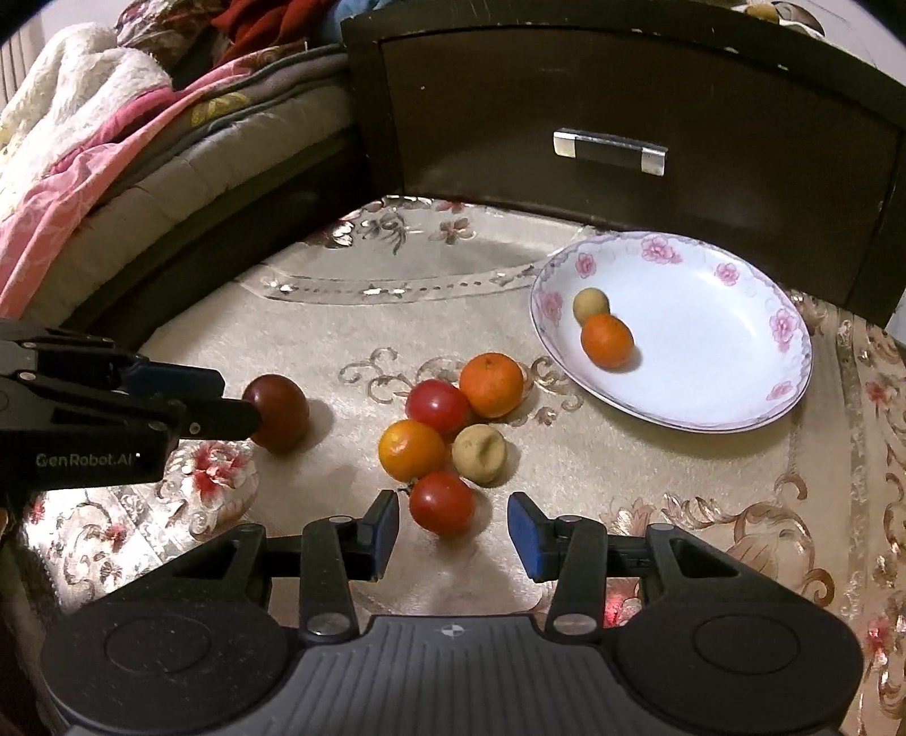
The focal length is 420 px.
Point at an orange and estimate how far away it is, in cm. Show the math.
Pixel: (492, 376)
Edges: (476, 357), (510, 410)
Size in pixels = √((510 − 476)² + (410 − 357)²) = 63 px
Actual size ≈ 3.4 cm
Distance from the camera = focal length × actual size ÷ size in pixels = 420 × 3.4 ÷ 63 = 22.7 cm
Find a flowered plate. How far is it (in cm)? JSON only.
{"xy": [722, 359], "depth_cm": 22.4}
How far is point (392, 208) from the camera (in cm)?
40.8
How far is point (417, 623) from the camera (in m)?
0.06
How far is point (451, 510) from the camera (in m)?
0.18
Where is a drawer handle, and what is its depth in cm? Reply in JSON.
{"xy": [643, 157], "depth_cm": 25.0}
